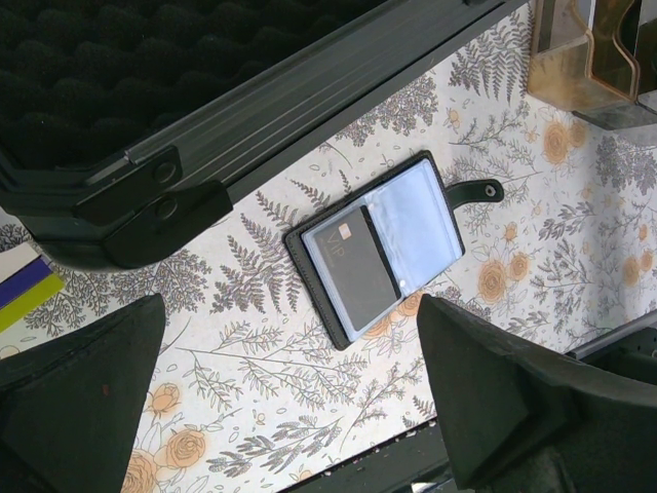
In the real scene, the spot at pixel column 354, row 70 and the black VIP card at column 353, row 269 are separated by 0.220 metres, point to point.
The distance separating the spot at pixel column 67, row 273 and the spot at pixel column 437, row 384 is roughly 0.221 metres.
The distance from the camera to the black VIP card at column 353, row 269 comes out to 0.342 metres.
